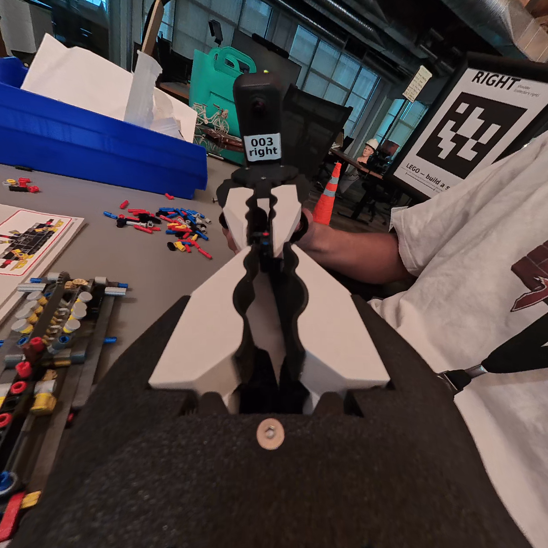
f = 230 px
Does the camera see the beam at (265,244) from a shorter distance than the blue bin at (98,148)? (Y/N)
Y.

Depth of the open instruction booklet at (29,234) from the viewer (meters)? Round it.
0.24m.

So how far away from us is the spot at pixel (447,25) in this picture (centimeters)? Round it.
383cm.

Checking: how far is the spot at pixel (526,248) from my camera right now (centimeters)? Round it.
24cm.

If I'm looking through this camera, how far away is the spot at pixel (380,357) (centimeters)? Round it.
7cm.

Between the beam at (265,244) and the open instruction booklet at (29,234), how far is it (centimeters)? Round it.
27cm.

